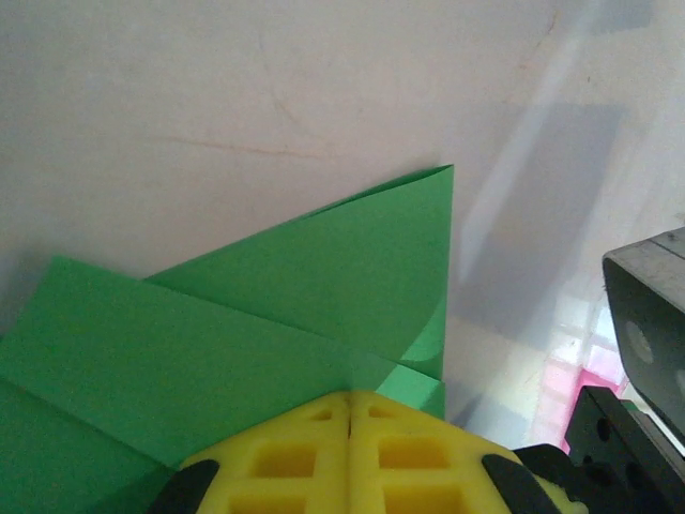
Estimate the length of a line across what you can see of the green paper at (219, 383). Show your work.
Actual span ≈ 2.3 cm
Edge pixels: (199, 449), (241, 313)
Apparent span = sqrt((241 - 199)^2 + (449 - 313)^2) = 142 px
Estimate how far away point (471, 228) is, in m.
0.12
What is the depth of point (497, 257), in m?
0.13
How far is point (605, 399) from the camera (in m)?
0.13
